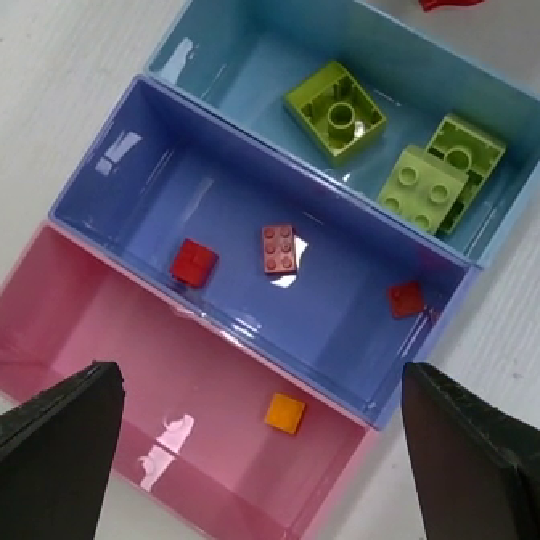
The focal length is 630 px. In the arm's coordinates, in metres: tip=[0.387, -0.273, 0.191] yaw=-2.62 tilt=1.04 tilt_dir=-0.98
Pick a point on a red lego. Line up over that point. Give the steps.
Red lego: pixel (192, 265)
Spot straight below the gripper: (300, 385)
Offset right in the picture ≈ -0.059 m
Offset up in the picture ≈ 0.060 m
Picture right, in the arm's axes = (cos(yaw), sin(yaw)) = (cos(-2.62), sin(-2.62)) = (-0.867, -0.498)
Picture up, in the arm's axes = (-sin(yaw), cos(yaw)) = (0.498, -0.867)
Move = offset right × picture right + offset up × picture up = -0.059 × (-0.867, -0.498) + 0.060 × (0.498, -0.867) = (0.081, -0.023) m
Goal = tip + move = (0.387, -0.273) + (0.081, -0.023) = (0.468, -0.296) m
Distance to move = √(0.081² + (-0.023)²) = 0.084 m
Lined up to begin with (within 0.02 m)? 0.084 ≥ 0.02, so no
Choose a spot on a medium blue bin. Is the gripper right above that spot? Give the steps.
Medium blue bin: pixel (261, 24)
Spot straight below the gripper: (300, 385)
Offset right in the picture ≈ -0.023 m
Offset up in the picture ≈ 0.187 m
Picture right, in the arm's axes = (cos(yaw), sin(yaw)) = (cos(-2.62), sin(-2.62)) = (-0.867, -0.498)
Picture up, in the arm's axes = (-sin(yaw), cos(yaw)) = (0.498, -0.867)
Move = offset right × picture right + offset up × picture up = -0.023 × (-0.867, -0.498) + 0.187 × (0.498, -0.867) = (0.113, -0.151) m
Goal = tip + move = (0.387, -0.273) + (0.113, -0.151) = (0.500, -0.424) m
Distance to move = √(0.113² + (-0.151)²) = 0.189 m
Lined up (within 0.02 m)? 0.189 ≥ 0.02, so no
